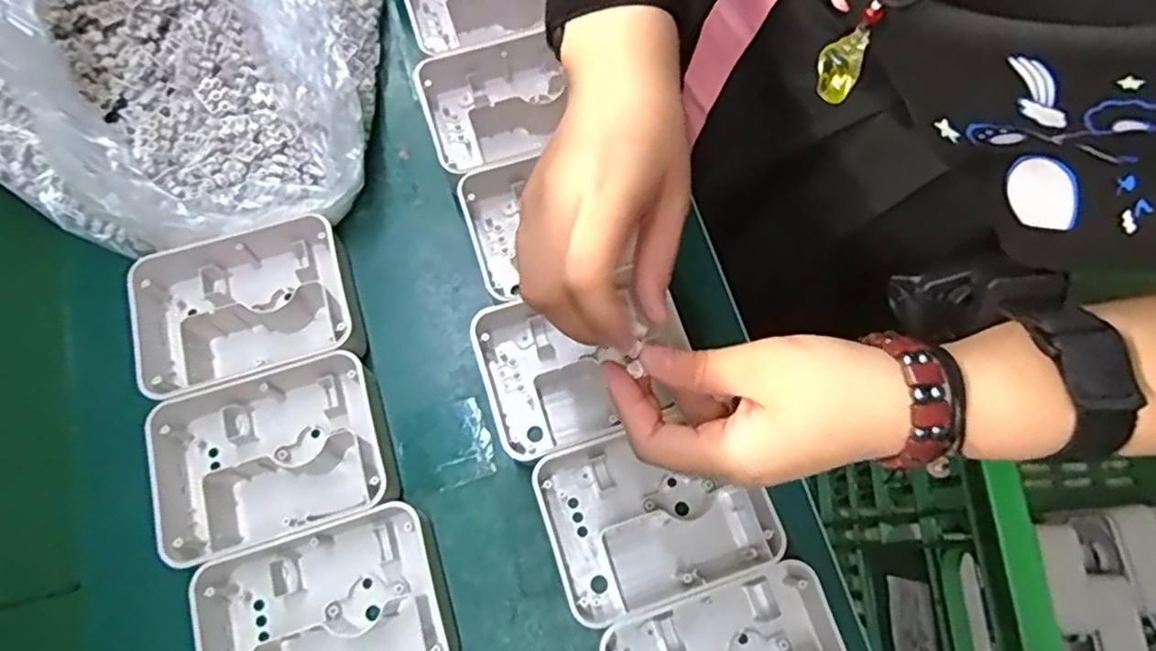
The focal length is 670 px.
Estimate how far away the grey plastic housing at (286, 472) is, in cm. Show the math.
Endpoints: (151, 492), (379, 424)
True span ≈ 14.5 cm
Span in the image = √((379 - 151)² + (492 - 424)²) = 238 px
Distance from the camera = focal length × true span / span in the image = 670 × 14.5 / 238 = 40.8 cm
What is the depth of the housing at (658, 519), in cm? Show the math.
Endpoints: (560, 573), (766, 493)
True span ≈ 13.3 cm
Span in the image = √((766 - 560)² + (573 - 493)²) = 221 px
Distance from the camera = focal length × true span / span in the image = 670 × 13.3 / 221 = 40.3 cm
